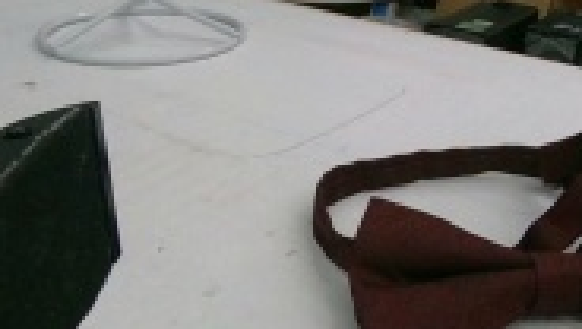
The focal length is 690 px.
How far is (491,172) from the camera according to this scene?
0.294 metres

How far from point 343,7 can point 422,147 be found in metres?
2.835

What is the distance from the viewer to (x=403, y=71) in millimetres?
418

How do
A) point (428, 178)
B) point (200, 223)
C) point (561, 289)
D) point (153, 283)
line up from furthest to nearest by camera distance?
point (428, 178) → point (200, 223) → point (153, 283) → point (561, 289)

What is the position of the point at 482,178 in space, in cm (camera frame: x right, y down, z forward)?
(8.3, 0.6, 29.0)

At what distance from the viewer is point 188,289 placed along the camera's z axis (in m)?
0.226

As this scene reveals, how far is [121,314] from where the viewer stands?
0.705ft

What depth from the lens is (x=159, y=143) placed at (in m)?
0.323

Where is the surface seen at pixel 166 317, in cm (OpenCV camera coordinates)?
(-3.6, 4.5, 21.3)

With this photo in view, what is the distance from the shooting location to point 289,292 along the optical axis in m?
0.222

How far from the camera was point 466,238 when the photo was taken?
20.8 centimetres

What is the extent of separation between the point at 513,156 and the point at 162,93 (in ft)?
0.636

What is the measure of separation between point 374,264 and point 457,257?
0.025 m

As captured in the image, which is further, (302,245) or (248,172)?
(248,172)

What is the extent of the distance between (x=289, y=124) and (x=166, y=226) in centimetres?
10.4

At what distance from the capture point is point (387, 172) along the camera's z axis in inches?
11.11

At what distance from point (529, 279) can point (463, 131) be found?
0.146m

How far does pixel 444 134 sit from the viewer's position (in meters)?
0.331

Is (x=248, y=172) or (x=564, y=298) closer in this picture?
(x=564, y=298)

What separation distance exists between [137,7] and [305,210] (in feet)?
1.051

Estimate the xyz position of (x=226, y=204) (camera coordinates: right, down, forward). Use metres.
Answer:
(-0.024, 0.015, 0.273)

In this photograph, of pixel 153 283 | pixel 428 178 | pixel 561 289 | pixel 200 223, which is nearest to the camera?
pixel 561 289

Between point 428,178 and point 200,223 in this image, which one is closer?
point 200,223
